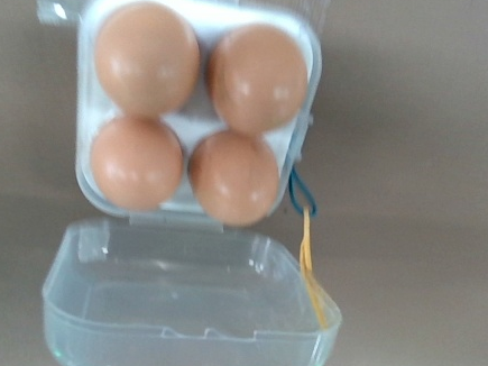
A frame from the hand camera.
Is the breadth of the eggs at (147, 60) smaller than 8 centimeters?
Yes
